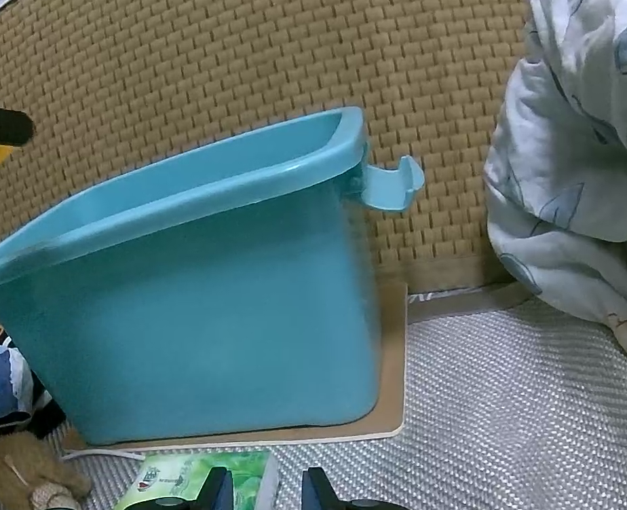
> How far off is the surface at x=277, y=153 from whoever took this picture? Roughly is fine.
37cm
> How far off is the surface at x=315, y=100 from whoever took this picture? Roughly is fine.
43cm
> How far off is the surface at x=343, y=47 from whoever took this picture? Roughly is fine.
41cm
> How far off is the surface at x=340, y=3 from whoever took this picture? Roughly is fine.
40cm
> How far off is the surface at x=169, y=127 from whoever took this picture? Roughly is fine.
46cm
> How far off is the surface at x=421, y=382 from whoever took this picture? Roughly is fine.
30cm
